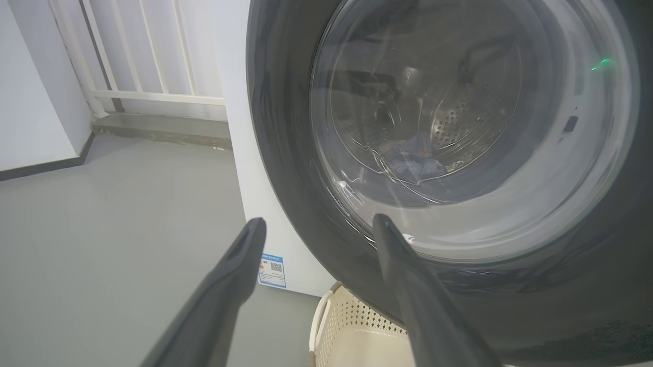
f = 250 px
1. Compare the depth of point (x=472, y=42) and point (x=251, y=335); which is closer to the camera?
point (x=472, y=42)
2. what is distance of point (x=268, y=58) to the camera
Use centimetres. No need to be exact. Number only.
30
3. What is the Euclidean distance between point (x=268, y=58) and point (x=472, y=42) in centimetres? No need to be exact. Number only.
26
